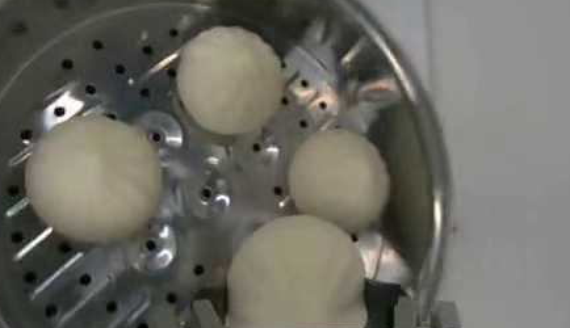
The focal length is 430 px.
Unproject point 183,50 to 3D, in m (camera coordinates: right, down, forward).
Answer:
(-0.069, -0.076, 0.296)

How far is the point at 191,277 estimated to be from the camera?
278 mm

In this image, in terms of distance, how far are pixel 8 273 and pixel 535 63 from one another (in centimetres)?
52.0

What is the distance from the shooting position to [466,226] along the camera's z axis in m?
0.526

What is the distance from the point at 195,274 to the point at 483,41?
460mm

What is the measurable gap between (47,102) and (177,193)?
10.1 cm

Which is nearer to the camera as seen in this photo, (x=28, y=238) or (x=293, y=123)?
(x=28, y=238)

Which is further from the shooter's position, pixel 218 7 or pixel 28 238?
pixel 218 7

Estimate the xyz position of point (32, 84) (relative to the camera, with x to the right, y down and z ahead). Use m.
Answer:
(-0.163, -0.051, 0.278)

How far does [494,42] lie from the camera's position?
0.529 meters

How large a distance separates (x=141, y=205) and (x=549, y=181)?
411 millimetres

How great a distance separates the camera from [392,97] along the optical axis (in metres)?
0.316

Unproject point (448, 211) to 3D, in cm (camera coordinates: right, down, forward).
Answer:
(10.7, 3.1, 28.2)

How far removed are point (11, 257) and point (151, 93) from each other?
0.137 m

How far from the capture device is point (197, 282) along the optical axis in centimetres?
27.9

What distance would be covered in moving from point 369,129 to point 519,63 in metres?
0.272

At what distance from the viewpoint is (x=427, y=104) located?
0.303 m

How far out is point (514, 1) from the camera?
1.683ft

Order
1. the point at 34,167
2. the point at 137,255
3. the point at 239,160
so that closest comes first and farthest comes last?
the point at 34,167 → the point at 137,255 → the point at 239,160

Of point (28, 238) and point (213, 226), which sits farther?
point (213, 226)

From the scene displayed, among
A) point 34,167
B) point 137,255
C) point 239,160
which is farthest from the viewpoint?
point 239,160

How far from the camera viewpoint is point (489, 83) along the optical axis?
0.529 m

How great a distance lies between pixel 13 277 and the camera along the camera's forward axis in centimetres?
24.3
